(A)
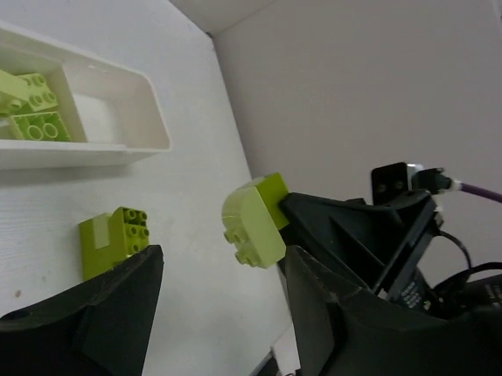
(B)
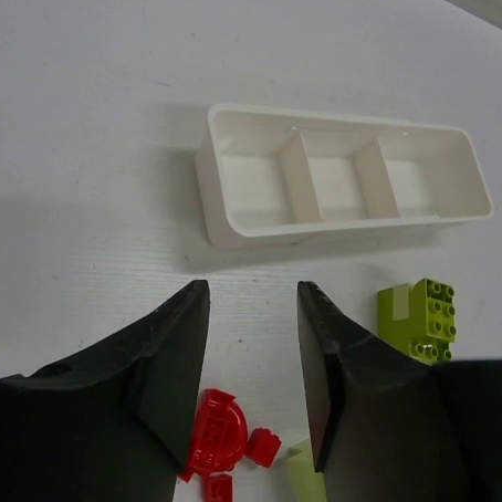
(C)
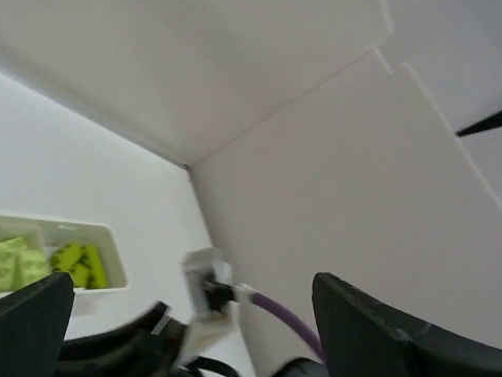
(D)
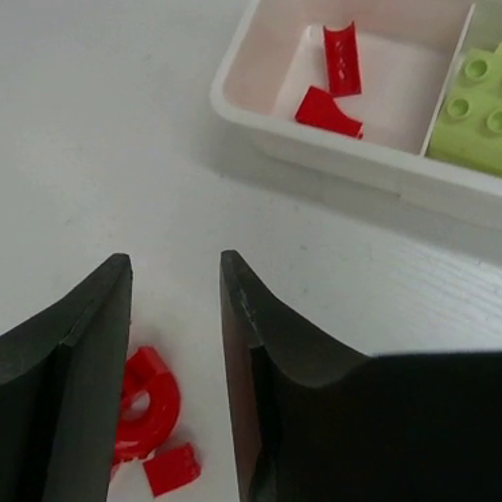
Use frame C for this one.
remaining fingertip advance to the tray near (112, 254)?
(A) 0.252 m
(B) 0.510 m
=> A
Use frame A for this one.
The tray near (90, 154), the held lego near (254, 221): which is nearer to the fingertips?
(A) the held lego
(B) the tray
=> A
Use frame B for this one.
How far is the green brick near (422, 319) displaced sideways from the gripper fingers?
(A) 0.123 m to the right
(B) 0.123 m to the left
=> A
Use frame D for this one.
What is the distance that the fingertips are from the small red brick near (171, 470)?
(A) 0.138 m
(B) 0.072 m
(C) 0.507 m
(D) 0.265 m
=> A
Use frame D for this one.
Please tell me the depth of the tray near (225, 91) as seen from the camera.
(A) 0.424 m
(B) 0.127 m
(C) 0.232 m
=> C
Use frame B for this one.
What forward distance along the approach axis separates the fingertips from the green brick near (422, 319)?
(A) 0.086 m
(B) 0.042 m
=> A
